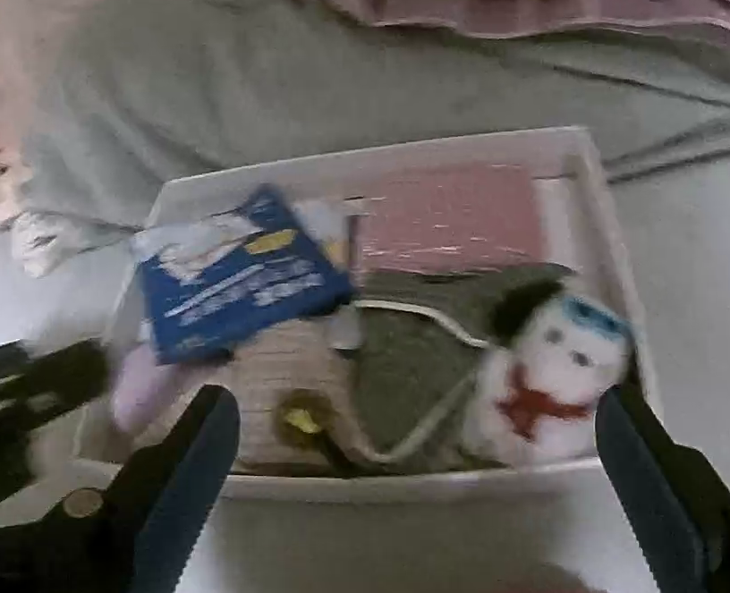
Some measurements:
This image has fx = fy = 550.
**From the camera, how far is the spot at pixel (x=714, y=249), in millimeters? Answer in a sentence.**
The z-distance from the camera to the spot at pixel (x=714, y=249) is 256 mm.

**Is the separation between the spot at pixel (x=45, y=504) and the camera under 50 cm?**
yes

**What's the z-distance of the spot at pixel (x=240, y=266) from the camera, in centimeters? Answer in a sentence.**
Along the camera's viewing axis, the spot at pixel (x=240, y=266) is 27.6 cm out.

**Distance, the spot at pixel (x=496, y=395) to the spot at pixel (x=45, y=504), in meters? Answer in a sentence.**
Between the spot at pixel (x=496, y=395) and the spot at pixel (x=45, y=504), the distance is 0.267 m.

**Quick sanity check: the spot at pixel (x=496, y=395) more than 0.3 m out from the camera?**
no

